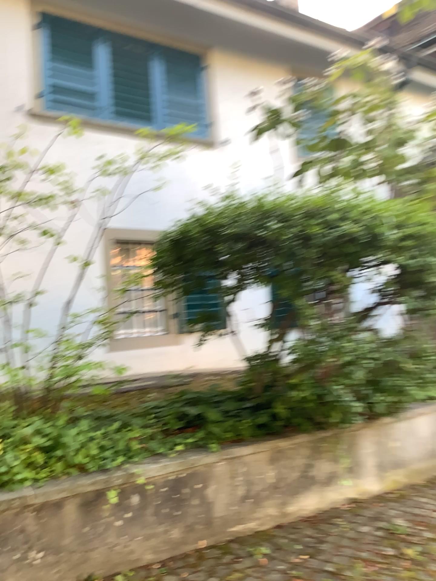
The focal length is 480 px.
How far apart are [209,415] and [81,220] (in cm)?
150

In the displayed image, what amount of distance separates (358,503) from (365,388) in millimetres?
864

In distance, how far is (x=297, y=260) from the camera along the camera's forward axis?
2561 mm

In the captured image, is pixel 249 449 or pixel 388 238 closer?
pixel 388 238

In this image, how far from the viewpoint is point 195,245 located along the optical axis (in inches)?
111

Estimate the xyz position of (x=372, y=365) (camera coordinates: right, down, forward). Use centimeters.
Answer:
(94, 49, 292)

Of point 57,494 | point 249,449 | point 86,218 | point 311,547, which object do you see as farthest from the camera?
point 86,218

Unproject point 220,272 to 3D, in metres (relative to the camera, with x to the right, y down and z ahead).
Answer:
(0.02, -0.07, 2.85)

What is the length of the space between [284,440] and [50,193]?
2027 millimetres

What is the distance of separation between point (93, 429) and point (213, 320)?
3.66 ft

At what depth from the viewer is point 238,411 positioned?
127 inches

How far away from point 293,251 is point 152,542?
1683 millimetres

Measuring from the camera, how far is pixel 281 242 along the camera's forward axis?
2.54 m

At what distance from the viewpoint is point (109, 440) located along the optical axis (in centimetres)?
269

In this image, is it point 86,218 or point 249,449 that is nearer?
point 249,449

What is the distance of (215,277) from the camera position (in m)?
2.90

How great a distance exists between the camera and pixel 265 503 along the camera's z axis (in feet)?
9.55

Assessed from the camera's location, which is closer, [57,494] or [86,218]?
[57,494]

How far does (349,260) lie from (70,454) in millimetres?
1802

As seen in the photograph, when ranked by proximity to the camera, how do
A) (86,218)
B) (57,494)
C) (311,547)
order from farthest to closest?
(86,218) > (311,547) > (57,494)

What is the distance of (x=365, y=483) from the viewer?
3.39 meters

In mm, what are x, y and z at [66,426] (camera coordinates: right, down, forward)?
(-858, 809, 2738)

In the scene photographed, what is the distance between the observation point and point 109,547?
2.38m
